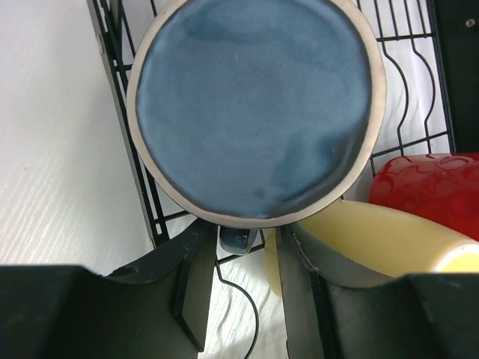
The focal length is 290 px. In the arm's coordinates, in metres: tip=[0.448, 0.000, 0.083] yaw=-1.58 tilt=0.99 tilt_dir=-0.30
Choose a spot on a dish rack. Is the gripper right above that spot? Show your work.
Dish rack: at (416, 127)
Spot straight below the gripper: (212, 211)
Offset right in the picture ≈ 0.201 m
Offset up in the picture ≈ 0.076 m
Picture right, in the arm's axes = (cos(yaw), sin(yaw)) = (cos(-1.58), sin(-1.58)) = (-0.009, -1.000)
Picture up, in the arm's axes = (-sin(yaw), cos(yaw)) = (1.000, -0.009)
Move = offset right · picture right + offset up · picture up = 0.201 · (-0.009, -1.000) + 0.076 · (1.000, -0.009) = (0.074, -0.202) m
New position = tip + move = (0.448, 0.000) + (0.074, -0.202) = (0.522, -0.202) m
Length of the move = √(0.074² + (-0.202)²) = 0.215 m
Lined up (within 0.02 m)? 0.215 ≥ 0.02, so no
